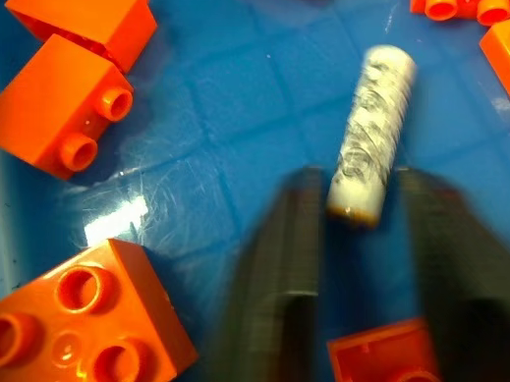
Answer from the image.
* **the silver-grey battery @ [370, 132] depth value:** 10 centimeters
